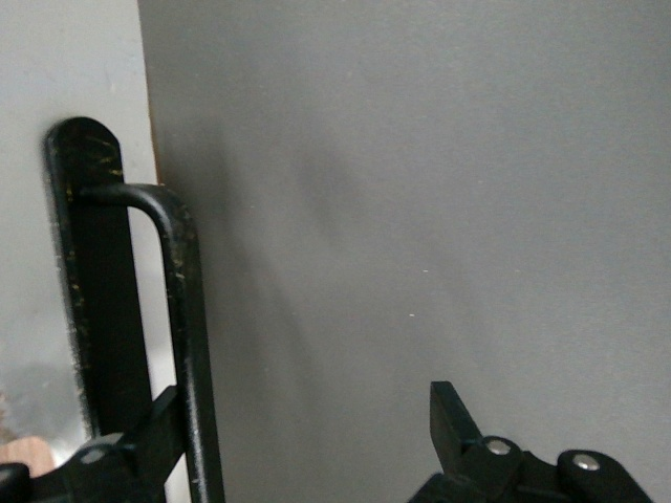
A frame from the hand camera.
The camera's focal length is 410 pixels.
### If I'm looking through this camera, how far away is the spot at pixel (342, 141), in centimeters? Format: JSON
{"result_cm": 26.9}

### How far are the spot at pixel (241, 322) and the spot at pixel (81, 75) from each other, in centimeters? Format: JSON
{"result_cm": 19.4}

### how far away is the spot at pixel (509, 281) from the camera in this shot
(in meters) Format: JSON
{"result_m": 0.266}

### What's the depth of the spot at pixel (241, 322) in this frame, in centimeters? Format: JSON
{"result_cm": 30.5}

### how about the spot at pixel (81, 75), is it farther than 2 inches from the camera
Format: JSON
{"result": true}

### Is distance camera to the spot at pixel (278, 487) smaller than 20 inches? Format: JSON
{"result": true}

